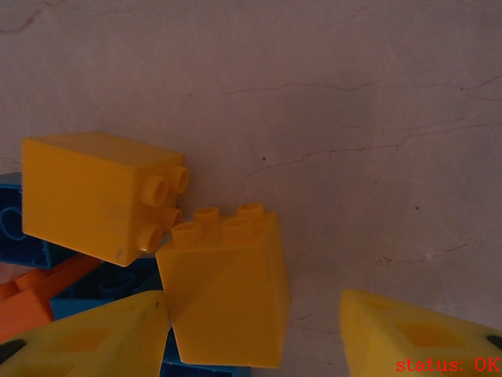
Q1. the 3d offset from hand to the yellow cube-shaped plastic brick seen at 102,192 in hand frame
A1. left by 4.3 centimetres, then up by 3.3 centimetres, then forward by 1.0 centimetres

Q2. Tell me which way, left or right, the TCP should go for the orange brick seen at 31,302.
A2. left

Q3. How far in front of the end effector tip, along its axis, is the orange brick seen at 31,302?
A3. 0.9 centimetres

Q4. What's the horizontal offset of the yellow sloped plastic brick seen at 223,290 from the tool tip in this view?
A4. left by 0.8 centimetres

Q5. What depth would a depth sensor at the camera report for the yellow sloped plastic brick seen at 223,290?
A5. 8.8 centimetres

